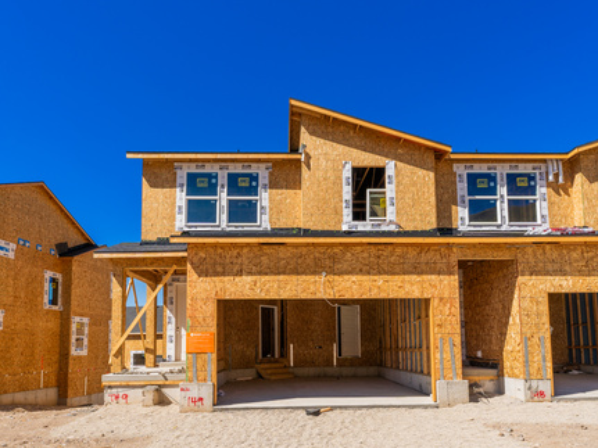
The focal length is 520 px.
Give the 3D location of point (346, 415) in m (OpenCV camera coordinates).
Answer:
(1.15, 4.71, 12.68)

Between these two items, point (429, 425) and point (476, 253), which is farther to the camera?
point (476, 253)

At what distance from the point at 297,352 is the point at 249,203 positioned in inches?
294

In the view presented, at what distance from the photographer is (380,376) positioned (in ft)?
68.1

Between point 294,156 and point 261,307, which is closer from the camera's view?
point 294,156

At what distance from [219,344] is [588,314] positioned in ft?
49.2

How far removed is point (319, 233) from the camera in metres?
14.9

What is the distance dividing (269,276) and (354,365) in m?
8.88

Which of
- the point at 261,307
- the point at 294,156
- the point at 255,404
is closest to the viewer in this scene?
the point at 255,404

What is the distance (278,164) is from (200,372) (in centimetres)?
678

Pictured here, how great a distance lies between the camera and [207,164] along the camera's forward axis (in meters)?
16.4

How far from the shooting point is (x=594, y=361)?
2114 centimetres

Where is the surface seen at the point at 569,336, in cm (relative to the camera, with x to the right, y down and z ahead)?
(1177, 491, 2282)

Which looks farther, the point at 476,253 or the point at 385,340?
the point at 385,340

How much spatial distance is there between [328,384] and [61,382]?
12960mm

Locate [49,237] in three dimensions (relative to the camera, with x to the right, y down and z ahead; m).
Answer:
(-11.28, 0.63, 23.36)

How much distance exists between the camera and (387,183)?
1583 cm

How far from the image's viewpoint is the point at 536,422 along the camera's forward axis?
1177cm

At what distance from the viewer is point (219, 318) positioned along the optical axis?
18.0 m

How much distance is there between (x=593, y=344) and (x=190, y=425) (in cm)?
1726

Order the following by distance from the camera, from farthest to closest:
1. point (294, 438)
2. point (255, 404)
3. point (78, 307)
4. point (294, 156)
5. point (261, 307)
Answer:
point (78, 307), point (261, 307), point (294, 156), point (255, 404), point (294, 438)

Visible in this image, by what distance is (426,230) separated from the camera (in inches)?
595

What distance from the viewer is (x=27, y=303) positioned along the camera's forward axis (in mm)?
21480
